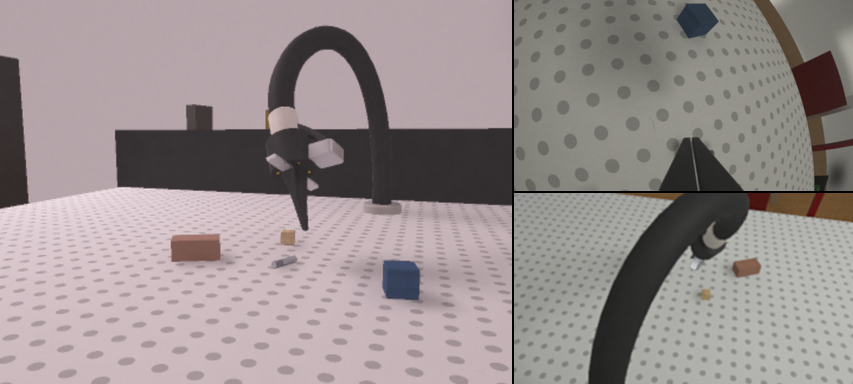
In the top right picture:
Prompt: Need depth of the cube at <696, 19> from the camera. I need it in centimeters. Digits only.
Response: 16.8

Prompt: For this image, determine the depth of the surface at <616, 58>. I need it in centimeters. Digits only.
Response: 14.4

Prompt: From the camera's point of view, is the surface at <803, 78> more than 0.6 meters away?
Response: Yes

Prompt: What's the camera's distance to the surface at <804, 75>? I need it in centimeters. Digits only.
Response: 128.3

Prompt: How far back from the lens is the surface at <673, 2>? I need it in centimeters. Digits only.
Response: 20.6

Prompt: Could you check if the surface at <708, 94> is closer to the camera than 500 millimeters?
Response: Yes

